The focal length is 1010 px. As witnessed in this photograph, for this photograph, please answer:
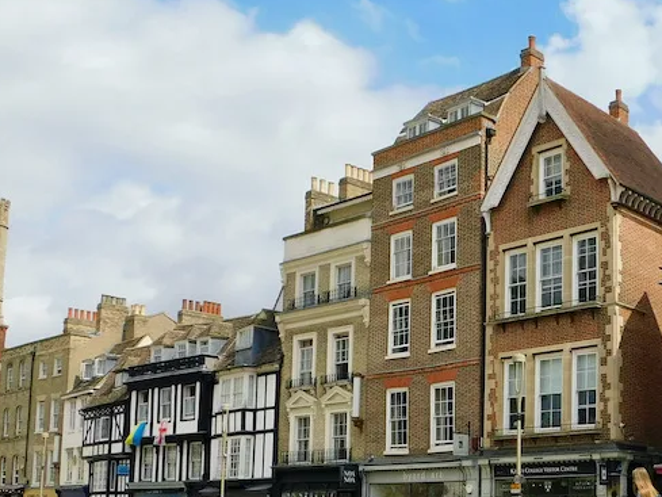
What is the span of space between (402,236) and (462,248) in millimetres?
3202

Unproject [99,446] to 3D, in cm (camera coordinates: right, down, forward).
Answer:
(-1208, 1046, 5391)

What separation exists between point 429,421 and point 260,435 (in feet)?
33.9

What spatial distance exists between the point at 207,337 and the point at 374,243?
12633 millimetres

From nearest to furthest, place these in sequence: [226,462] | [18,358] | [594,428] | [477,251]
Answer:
[594,428] < [477,251] < [226,462] < [18,358]

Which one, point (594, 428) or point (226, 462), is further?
point (226, 462)

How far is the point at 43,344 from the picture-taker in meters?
63.4

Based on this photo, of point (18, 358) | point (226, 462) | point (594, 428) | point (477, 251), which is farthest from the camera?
point (18, 358)

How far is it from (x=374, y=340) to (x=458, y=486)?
7146 millimetres

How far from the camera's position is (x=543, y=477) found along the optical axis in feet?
96.9

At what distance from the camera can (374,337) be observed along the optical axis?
123ft

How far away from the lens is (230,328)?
49.0 m

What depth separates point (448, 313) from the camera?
35063 millimetres

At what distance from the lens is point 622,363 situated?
96.0 feet

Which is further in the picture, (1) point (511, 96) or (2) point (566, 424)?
(1) point (511, 96)

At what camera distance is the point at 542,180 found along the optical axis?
32.8 metres

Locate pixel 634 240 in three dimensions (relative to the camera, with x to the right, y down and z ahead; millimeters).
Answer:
(9427, -262, 30885)

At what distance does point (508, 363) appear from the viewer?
32.2 metres

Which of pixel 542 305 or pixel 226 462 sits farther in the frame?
pixel 226 462

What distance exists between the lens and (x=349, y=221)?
40723 mm

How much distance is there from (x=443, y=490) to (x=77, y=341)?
33405 mm

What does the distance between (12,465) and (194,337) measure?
21.5 m

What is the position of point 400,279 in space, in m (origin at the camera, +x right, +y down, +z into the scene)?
(2.56, 1.17, 37.15)
